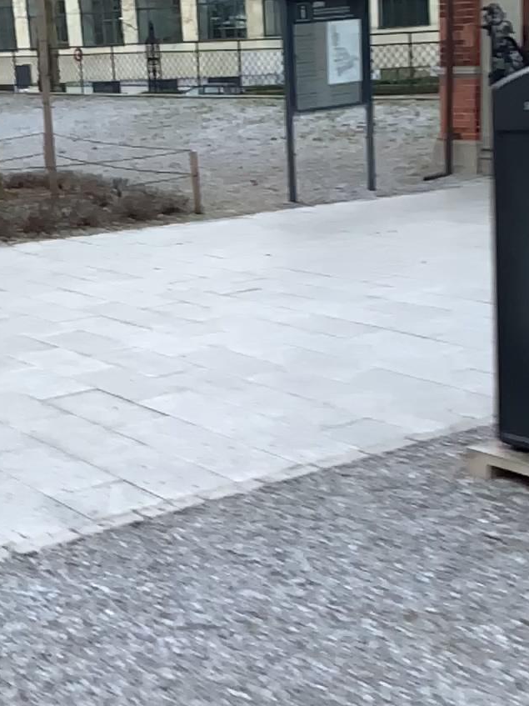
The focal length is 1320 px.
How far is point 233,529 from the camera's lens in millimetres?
4198

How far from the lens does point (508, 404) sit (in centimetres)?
455

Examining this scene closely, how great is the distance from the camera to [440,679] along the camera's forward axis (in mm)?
3169

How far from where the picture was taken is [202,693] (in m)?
3.13

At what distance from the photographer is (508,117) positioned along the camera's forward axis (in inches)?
166

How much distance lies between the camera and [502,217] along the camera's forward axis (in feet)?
14.3

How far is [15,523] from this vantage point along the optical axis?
4270 millimetres

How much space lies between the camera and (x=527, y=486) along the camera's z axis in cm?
447

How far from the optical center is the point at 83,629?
3.50m
